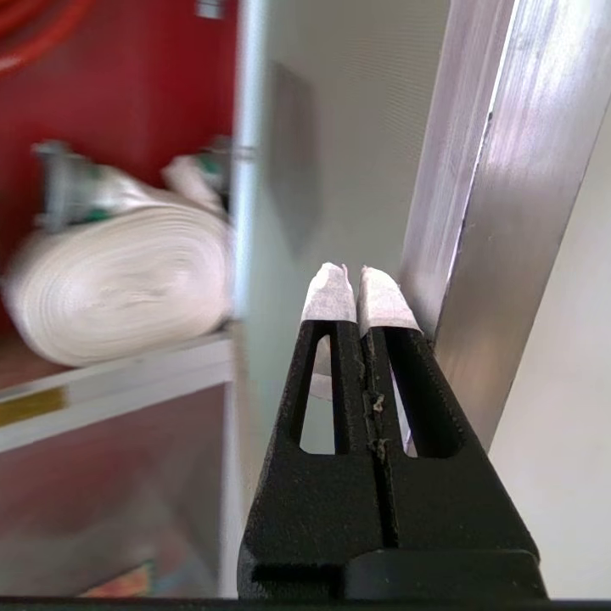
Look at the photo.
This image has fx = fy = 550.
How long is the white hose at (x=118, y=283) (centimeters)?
Around 27.6cm

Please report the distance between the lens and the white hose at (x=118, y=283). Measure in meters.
Around 0.686m

